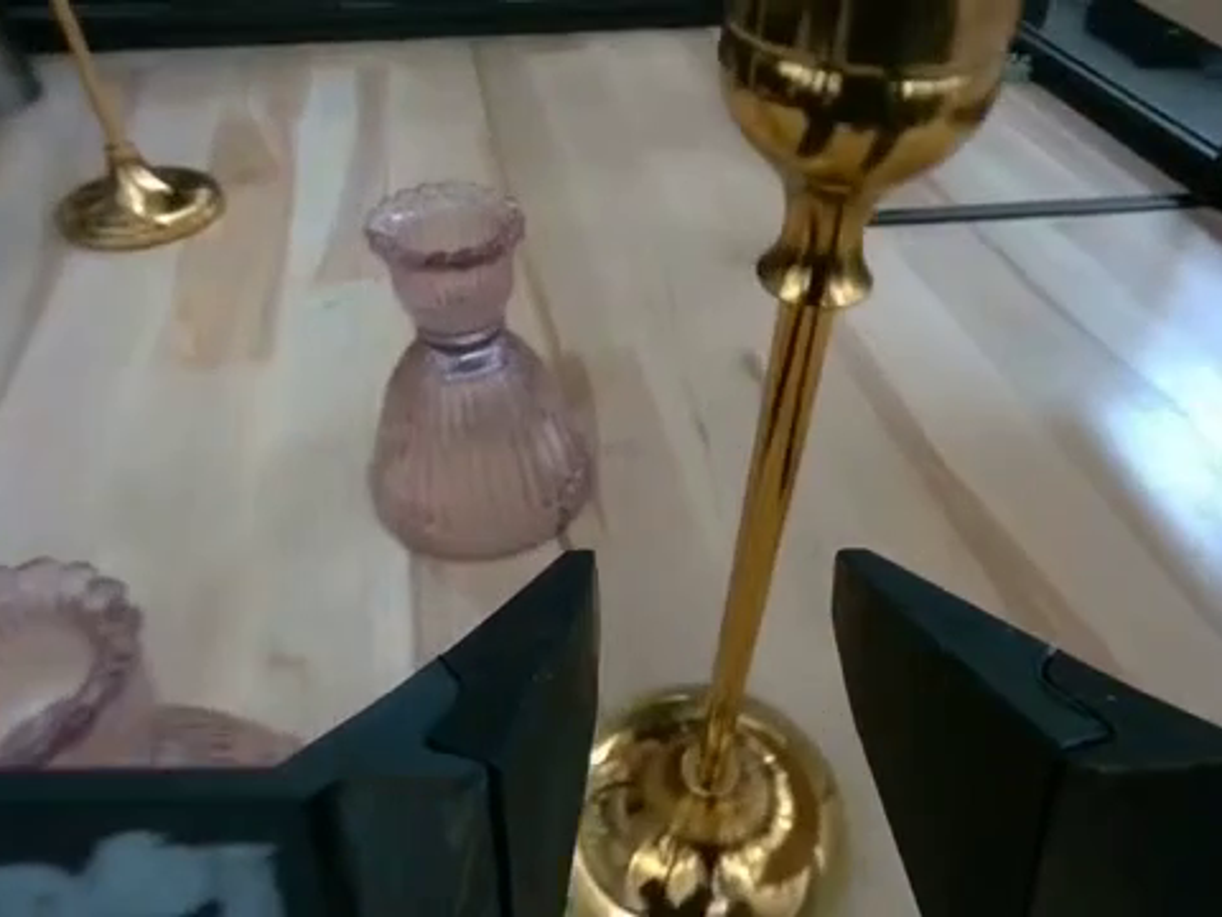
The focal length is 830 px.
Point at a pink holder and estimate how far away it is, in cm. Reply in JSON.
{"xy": [469, 406], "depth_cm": 22.8}
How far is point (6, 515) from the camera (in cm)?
24.4
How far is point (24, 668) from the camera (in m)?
0.117
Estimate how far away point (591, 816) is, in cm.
17.9
